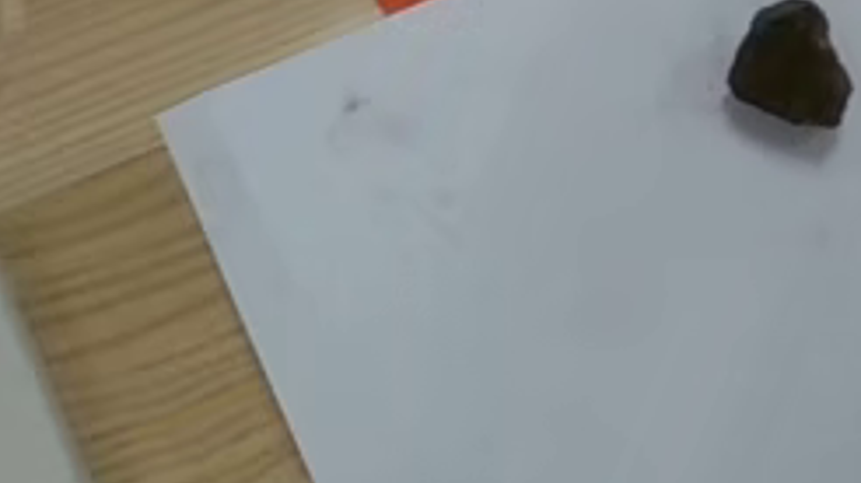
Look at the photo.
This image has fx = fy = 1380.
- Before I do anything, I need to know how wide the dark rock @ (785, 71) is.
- 2.5 cm
